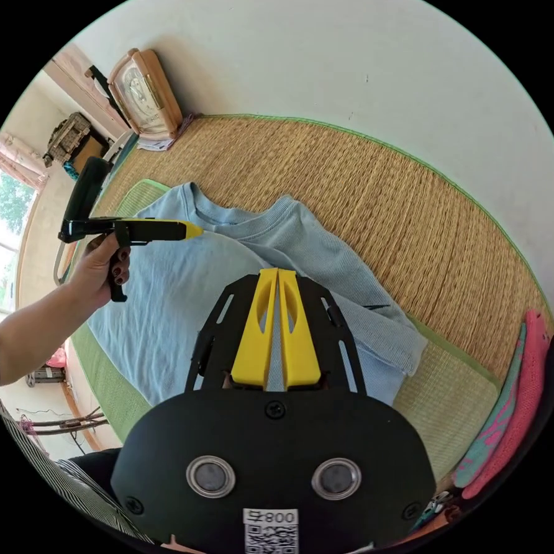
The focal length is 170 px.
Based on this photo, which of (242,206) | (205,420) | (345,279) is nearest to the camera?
(205,420)

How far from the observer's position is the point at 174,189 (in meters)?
0.31

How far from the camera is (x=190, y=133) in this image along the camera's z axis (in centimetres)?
37.7

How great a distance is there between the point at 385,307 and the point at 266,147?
0.36 m

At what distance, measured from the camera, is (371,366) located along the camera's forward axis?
0.598 ft

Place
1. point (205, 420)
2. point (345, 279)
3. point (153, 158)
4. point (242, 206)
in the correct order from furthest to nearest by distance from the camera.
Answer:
point (153, 158) > point (242, 206) > point (345, 279) > point (205, 420)

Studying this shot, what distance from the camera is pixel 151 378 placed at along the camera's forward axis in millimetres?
241

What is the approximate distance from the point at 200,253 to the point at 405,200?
0.35 m

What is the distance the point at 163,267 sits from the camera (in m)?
0.29

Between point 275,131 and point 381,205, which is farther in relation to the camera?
point 275,131

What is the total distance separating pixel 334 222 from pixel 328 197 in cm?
4.5

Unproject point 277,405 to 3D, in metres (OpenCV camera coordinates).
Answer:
(0.000, 0.042, 0.047)

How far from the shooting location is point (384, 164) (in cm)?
23.5

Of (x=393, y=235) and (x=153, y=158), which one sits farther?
(x=153, y=158)

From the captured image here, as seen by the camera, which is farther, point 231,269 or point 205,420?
point 231,269

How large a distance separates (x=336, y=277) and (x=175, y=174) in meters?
0.45

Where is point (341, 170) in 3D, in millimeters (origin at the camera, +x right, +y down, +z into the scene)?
(110, -182, 253)

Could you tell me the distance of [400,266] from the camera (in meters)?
0.21

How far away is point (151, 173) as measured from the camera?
390mm

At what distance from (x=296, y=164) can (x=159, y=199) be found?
12.57 inches

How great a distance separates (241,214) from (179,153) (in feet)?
1.12

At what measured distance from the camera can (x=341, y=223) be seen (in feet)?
0.80

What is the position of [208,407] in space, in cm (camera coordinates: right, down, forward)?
(-2.2, 4.2, 4.4)
